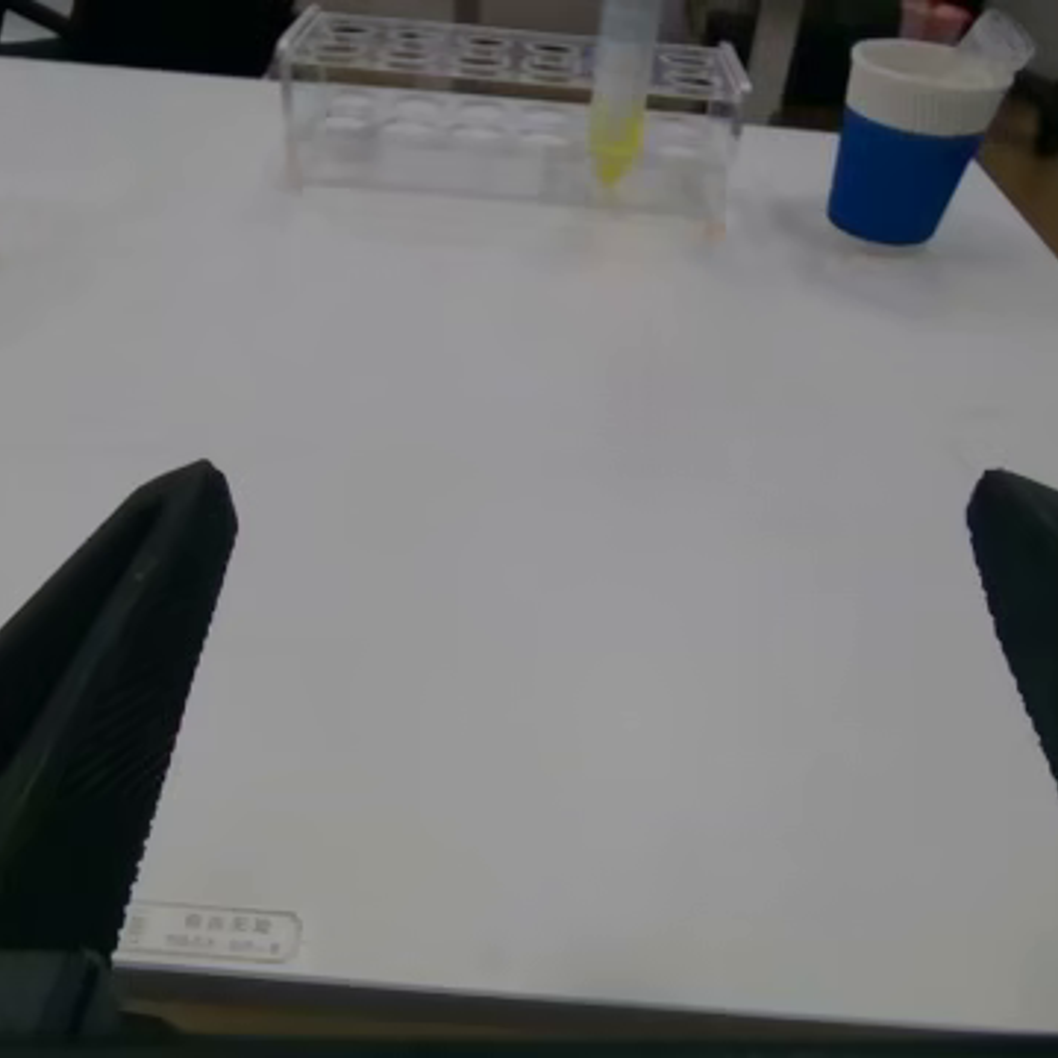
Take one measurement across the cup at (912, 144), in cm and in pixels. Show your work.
True size ~ 6.4 cm
Opposite edges: (843, 133), (973, 154)
Size in pixels = sqrt((973 - 843)**2 + (154 - 133)**2) = 132 px
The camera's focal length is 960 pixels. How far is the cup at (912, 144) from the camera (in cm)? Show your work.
Depth = focal length * true size / size in pixels = 960 * 6.4 / 132 = 46.5 cm
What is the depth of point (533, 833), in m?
0.242
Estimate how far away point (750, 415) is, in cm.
38.8
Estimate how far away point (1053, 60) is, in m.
3.165
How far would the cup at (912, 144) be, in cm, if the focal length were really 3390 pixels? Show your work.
Depth = focal length * true size / size in pixels = 3390 * 6.4 / 132 = 164.4 cm
